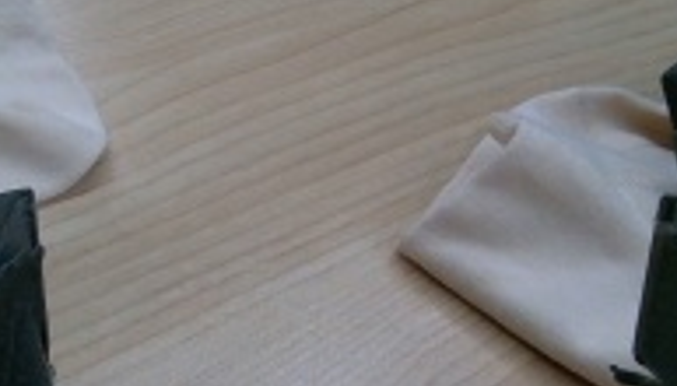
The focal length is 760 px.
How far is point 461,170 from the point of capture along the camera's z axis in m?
0.186

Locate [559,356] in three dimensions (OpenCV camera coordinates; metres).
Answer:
(0.046, 0.034, 0.163)

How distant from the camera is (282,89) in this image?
210 mm

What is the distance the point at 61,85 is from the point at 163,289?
6.4 cm

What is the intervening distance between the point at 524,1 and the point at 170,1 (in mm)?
129

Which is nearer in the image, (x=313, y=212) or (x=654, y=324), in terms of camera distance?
(x=654, y=324)

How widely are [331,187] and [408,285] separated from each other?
0.033 m

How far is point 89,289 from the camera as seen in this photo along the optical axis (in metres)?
0.148

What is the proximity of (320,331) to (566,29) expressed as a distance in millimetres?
169

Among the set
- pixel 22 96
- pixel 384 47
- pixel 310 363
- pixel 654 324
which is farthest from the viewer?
pixel 384 47

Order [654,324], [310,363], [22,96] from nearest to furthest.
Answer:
[654,324] → [310,363] → [22,96]

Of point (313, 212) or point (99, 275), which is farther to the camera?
point (313, 212)

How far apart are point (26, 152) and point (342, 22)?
116 millimetres

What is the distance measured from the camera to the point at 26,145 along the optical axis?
16.1 cm

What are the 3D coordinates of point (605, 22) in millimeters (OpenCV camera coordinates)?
(95, -61, 287)

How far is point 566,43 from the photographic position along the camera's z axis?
0.881 feet

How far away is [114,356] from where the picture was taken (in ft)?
0.454

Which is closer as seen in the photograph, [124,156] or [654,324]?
[654,324]

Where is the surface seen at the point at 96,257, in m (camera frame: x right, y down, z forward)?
(-0.050, 0.014, 0.154)

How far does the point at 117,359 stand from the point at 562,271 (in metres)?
0.098

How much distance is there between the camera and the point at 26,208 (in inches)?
3.58

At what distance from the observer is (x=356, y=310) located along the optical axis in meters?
0.161

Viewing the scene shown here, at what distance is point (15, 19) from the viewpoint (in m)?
0.188
